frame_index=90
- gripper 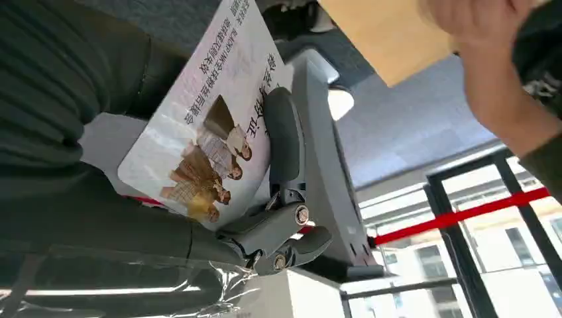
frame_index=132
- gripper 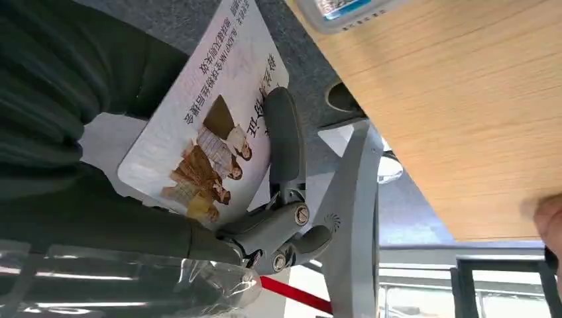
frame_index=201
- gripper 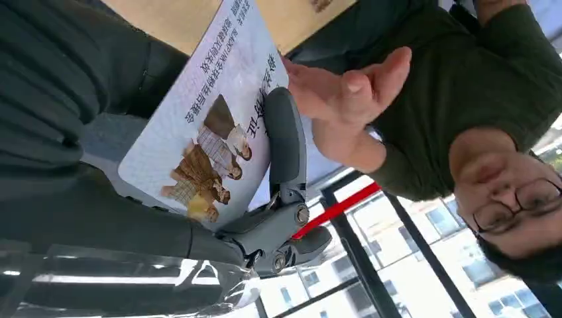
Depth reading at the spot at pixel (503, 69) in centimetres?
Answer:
61 cm
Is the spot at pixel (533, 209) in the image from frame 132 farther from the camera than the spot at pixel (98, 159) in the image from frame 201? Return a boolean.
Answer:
false
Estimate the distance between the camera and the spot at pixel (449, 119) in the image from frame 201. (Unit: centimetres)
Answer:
64 cm
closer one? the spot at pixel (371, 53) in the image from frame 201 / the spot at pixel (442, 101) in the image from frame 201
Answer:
the spot at pixel (442, 101) in the image from frame 201
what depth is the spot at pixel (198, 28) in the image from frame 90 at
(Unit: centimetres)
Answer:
129 cm
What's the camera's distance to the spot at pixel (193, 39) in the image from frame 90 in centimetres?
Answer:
134 cm
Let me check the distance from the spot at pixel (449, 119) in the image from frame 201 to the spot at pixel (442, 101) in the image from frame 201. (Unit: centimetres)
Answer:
5 cm
